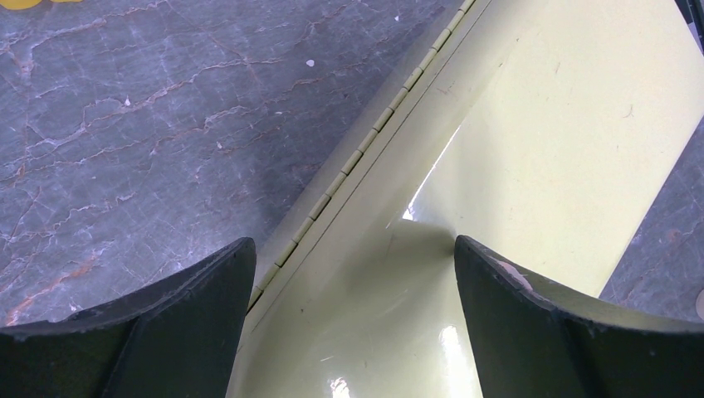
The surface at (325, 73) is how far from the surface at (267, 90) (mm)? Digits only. 56
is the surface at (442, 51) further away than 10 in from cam No
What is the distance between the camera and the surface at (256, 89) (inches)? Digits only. 12.5
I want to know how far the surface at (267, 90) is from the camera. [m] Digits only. 0.319
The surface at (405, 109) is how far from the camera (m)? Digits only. 0.150
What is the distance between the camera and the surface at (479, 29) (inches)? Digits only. 6.0
